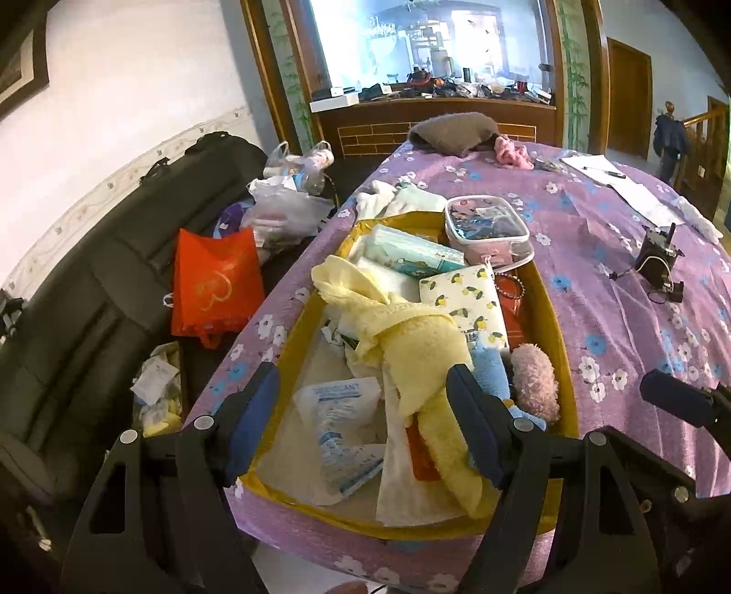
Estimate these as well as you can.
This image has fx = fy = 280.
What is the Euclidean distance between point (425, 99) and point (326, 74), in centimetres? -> About 62.8 centimetres.
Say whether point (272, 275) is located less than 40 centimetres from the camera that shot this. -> Nope.
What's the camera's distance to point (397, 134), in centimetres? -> About 115.1 centimetres.
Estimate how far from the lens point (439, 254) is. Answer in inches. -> About 8.0 inches.
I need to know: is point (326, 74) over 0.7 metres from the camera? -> Yep.
